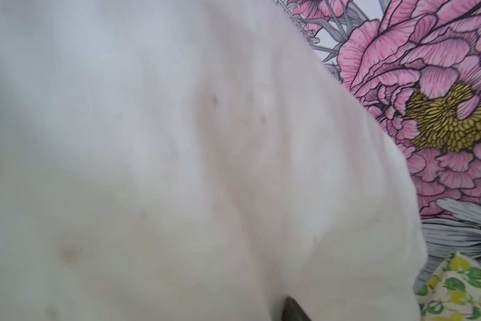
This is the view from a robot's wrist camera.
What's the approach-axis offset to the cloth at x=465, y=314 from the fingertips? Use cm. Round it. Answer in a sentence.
Depth-wise, along the approach, the cloth at x=465, y=314 lies in front of the fingers by 11 cm.
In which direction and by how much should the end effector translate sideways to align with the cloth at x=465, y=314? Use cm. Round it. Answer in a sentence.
The lateral move that lines the hand up with the cloth at x=465, y=314 is 31 cm to the right.
